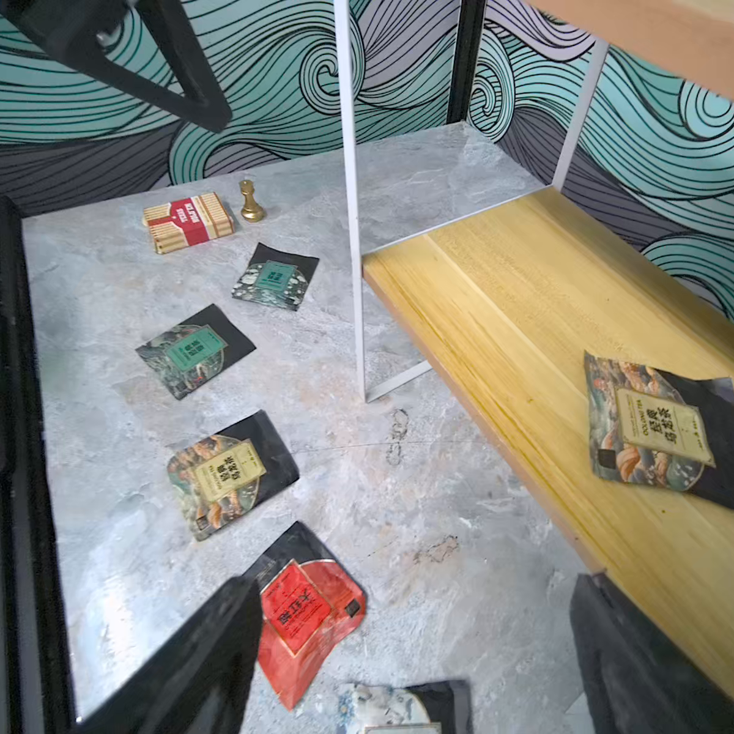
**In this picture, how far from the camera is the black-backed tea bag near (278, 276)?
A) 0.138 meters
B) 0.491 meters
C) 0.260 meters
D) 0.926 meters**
B)

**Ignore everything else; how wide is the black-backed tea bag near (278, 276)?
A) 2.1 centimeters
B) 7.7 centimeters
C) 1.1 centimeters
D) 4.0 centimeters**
B)

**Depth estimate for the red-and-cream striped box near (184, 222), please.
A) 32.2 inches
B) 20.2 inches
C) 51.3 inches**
B)

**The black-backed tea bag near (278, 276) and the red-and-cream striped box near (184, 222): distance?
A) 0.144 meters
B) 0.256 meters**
A)

